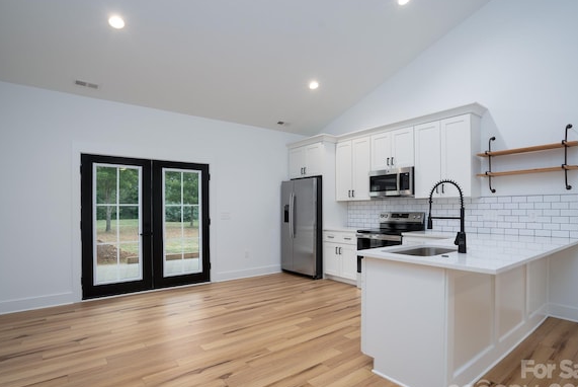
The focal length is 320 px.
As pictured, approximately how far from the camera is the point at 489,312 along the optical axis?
223cm

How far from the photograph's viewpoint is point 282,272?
5.87 metres

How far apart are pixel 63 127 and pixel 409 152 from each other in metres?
4.52

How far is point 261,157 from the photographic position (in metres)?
5.79

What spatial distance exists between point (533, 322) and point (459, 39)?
139 inches

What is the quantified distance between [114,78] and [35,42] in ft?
2.58

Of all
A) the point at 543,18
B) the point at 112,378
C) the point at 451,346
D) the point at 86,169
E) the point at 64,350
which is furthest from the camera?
the point at 86,169

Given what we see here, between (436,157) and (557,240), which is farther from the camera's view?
(436,157)

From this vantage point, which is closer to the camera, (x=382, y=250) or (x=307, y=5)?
(x=382, y=250)

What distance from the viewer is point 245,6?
3.37 metres

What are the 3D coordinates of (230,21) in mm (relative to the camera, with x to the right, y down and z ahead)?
(-624, -1841, 3508)

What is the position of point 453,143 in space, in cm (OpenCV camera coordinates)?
(206, -62, 390)

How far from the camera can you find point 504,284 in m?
2.43

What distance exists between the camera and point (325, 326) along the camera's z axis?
3.15 meters

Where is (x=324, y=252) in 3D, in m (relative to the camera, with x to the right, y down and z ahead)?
(0.60, 1.00, 5.31)

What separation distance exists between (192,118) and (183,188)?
112 cm

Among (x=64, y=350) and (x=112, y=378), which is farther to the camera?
(x=64, y=350)

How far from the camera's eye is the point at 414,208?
15.3ft

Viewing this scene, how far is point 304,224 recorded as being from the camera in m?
5.38

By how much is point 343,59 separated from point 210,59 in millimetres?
1774

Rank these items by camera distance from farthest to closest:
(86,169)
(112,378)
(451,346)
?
1. (86,169)
2. (112,378)
3. (451,346)

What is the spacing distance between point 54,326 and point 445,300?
3.72m

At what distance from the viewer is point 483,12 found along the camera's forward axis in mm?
3963
